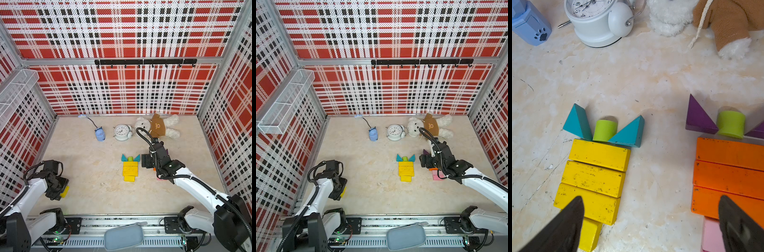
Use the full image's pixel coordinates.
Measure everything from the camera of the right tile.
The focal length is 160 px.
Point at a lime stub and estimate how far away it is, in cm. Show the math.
Position in the image: (605, 130)
Edge pixels: (604, 141), (607, 120)
Apparent size = sqrt((607 - 604)^2 + (141 - 120)^2) = 21 px
Physical size: about 3.1 cm
Distance = focal length * physical size / apparent size = 160 * 3.1 / 21 = 23.6 cm
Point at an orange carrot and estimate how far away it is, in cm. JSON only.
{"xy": [733, 173], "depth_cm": 19.7}
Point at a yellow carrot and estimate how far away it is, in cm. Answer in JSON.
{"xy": [596, 173], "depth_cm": 22.7}
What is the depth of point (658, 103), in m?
0.255
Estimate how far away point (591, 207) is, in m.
0.214
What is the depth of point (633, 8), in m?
0.290
